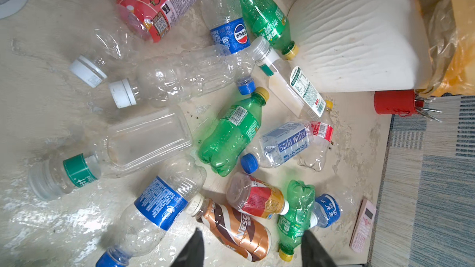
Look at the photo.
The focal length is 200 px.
the green bottle at (x=222, y=146), width
(in centimetres) A rough figure will do.
6
Find the depth of the green bottle at (x=222, y=146). (in centimetres) A rough figure will do.
31
How long does the green bottle at (x=222, y=146) measure from end to end, in centimetres? A rough figure will do.
15
In three-dimensional space, how far apart are the green bottle at (x=222, y=146) and the brown bottle at (x=236, y=229), in centimetres? A rough figure will do.
13
What distance is the brown bottle at (x=236, y=229) from the camera at, in centimetres? A rough figure will do.
32
